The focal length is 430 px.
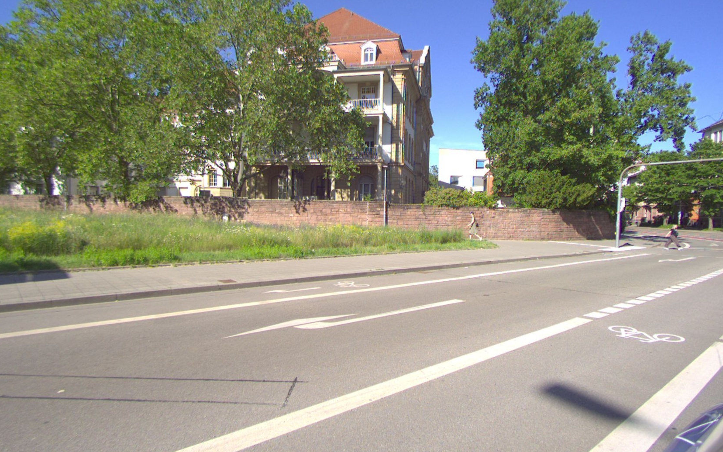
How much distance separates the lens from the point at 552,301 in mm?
8498

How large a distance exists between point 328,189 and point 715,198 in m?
67.6

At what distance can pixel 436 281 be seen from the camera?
1101cm

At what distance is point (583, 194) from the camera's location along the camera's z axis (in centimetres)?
3199

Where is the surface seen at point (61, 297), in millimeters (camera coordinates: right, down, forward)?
(-5180, 1193, 7277)

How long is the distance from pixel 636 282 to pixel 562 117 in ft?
79.5

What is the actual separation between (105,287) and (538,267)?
12892mm

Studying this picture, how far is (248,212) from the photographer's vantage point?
3186 centimetres

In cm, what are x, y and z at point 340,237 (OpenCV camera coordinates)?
(-88, 47, 1775)

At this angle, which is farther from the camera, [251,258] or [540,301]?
[251,258]

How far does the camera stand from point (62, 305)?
283 inches

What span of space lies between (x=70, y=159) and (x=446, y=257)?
33011mm

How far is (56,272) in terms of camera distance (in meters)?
9.48

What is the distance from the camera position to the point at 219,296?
8.33 metres

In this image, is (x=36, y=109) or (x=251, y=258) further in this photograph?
(x=36, y=109)

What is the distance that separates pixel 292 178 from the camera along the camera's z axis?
138 feet

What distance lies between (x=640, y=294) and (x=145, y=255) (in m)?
11.8

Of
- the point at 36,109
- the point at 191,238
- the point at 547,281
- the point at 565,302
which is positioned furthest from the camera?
the point at 36,109

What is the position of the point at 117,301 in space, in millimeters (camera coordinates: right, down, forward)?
(-4334, 1300, 7529)

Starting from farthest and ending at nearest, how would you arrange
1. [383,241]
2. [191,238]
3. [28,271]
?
[383,241]
[191,238]
[28,271]

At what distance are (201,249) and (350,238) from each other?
21.4 feet

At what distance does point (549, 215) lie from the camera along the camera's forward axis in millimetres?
32654

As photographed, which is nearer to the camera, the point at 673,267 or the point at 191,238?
the point at 191,238
